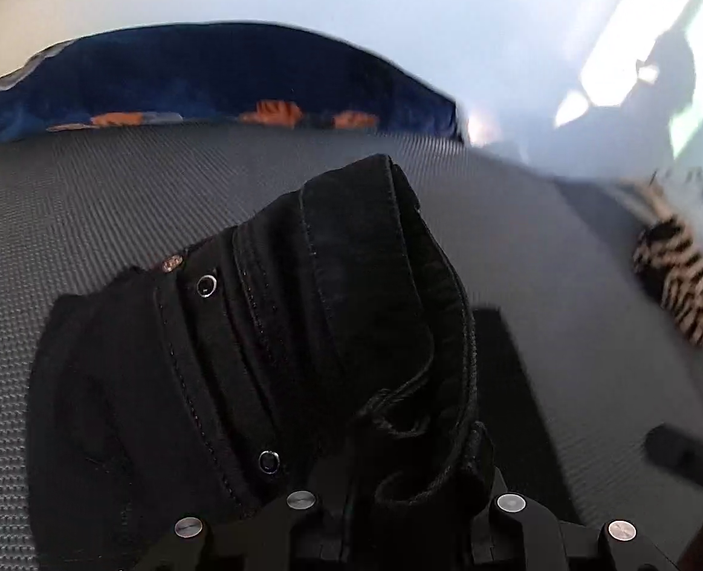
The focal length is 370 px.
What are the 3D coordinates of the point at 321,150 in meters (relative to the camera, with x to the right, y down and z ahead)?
(-0.036, -0.149, 0.393)

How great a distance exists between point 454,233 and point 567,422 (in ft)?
0.68

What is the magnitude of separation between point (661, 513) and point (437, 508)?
0.982 ft

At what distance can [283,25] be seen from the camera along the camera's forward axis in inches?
14.26

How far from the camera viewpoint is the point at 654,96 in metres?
0.55

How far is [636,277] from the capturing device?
57.5 cm

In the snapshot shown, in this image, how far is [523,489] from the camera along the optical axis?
17.8 cm

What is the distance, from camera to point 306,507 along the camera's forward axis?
6.9 centimetres

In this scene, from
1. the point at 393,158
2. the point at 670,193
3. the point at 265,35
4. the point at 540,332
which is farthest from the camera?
the point at 670,193

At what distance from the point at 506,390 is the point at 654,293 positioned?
574 millimetres

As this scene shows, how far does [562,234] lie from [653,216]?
1.410 ft

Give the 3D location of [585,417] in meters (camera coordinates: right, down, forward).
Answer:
(0.184, 0.102, 0.239)

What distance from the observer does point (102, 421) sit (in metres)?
0.13

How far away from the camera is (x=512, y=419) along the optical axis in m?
0.21

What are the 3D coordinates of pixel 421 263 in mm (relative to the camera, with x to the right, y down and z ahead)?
(23, -7, 120)

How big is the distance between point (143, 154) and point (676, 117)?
1.07m

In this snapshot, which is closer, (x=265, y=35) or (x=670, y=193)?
(x=265, y=35)

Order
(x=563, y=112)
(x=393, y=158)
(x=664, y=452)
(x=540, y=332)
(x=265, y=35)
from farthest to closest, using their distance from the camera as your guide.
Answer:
(x=563, y=112), (x=393, y=158), (x=265, y=35), (x=540, y=332), (x=664, y=452)

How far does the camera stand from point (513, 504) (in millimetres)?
65

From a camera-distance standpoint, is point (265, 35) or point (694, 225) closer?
point (265, 35)

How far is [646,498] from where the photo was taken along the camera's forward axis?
19.3 centimetres

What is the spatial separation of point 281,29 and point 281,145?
150mm

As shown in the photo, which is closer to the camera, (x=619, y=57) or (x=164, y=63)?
(x=164, y=63)
